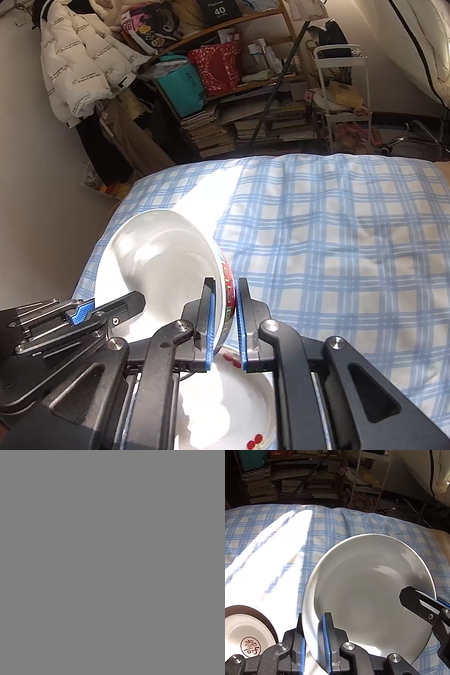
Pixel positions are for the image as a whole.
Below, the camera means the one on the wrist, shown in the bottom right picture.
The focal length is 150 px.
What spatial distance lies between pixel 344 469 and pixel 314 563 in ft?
2.516

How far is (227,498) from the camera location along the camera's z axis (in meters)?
0.776

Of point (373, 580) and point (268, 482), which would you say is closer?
point (373, 580)

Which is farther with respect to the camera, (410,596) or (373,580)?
(373,580)

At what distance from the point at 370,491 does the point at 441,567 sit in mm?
635

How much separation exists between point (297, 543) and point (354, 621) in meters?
0.264

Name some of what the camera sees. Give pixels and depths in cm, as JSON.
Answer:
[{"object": "blue checked cloth", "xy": [244, 542], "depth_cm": 34.3}, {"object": "white trolley", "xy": [373, 469], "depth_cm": 92.6}]

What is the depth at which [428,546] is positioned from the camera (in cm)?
43.7

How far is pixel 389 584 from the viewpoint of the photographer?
144 mm

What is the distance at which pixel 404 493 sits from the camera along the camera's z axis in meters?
1.294

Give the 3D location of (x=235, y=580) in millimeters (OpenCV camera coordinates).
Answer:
(-225, 36, 277)

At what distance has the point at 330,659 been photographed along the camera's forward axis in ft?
0.221

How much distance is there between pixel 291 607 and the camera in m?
0.271

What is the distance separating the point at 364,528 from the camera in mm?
423

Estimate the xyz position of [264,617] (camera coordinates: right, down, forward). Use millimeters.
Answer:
(-112, 84, 200)

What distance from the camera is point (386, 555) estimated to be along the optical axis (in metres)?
0.133

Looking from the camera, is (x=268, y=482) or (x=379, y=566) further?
(x=268, y=482)

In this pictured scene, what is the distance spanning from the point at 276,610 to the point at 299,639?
0.689 ft
